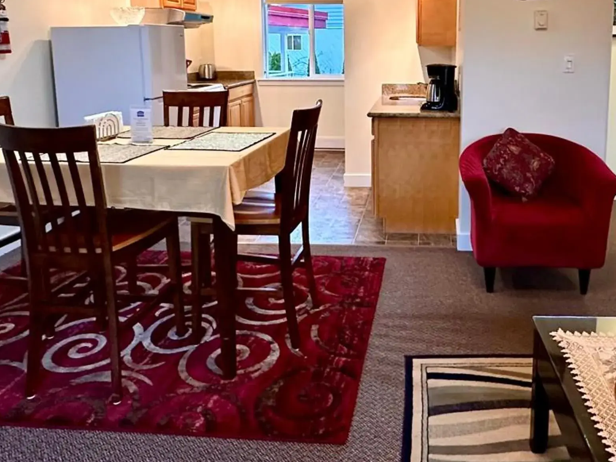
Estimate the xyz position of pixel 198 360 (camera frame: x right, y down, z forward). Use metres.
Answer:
(-0.45, 0.53, 3.05)

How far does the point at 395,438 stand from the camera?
2.44 meters

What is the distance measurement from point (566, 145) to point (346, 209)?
6.67ft

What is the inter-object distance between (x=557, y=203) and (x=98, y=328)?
2.42 meters

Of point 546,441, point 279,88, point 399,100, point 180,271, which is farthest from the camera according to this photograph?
point 279,88

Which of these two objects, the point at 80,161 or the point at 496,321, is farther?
the point at 496,321

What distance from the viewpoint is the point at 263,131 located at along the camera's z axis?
11.6 ft

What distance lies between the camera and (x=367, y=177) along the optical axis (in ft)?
22.5

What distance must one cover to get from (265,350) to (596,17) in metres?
2.89

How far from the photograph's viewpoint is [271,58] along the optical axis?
362 inches

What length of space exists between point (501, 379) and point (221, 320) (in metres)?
1.08

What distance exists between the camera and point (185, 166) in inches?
105

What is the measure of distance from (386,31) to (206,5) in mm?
3046

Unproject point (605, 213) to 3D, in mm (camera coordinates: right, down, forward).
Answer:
(1447, -87, 3657)

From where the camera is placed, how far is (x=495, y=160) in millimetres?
4137

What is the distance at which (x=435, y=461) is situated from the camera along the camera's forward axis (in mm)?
2292

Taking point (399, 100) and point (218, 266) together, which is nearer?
point (218, 266)

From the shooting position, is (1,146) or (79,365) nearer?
(1,146)

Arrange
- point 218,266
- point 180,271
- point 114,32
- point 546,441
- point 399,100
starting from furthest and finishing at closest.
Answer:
point 399,100, point 114,32, point 180,271, point 218,266, point 546,441

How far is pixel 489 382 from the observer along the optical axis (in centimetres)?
279

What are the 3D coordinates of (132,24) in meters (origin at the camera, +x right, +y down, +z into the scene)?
(-1.31, -1.54, 5.50)

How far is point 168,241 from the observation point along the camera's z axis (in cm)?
315

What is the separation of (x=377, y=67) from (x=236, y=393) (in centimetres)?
455
